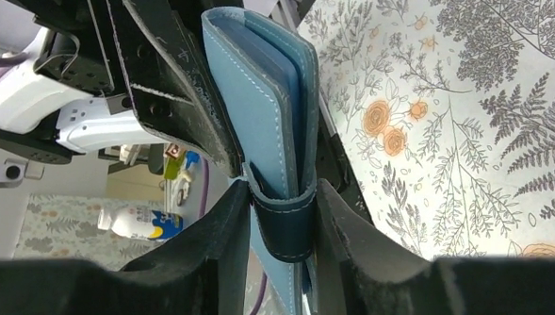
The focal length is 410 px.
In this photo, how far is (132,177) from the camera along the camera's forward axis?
2662mm

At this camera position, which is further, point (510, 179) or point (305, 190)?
point (510, 179)

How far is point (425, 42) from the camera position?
1.286 ft

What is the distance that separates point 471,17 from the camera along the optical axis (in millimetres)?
350

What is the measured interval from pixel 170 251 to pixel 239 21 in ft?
0.32

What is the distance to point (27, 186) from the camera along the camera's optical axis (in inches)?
86.79

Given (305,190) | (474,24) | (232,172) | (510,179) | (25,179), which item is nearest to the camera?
(305,190)

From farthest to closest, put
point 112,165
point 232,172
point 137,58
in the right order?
point 112,165 > point 137,58 > point 232,172

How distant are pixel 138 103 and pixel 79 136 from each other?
32.7cm

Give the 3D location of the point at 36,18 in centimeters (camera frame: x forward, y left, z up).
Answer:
(26.4, 15.9, 9.2)

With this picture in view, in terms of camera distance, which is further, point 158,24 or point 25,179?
point 25,179

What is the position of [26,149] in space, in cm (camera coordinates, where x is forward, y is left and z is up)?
(48.7, 29.9, 1.0)

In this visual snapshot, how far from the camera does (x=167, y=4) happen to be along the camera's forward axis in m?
0.17

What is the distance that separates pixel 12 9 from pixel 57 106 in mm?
337

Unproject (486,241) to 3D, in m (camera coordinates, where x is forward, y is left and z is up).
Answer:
(0.300, -0.155, -0.062)

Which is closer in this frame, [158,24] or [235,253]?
[235,253]

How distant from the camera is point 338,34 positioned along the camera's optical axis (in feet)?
1.73

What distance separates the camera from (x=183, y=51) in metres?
0.17

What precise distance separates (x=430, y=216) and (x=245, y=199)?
270 millimetres

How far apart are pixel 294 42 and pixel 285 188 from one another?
4.3cm

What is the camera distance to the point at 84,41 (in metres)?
0.29

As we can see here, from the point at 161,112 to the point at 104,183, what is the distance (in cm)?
241.8

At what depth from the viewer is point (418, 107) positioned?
38.2 cm
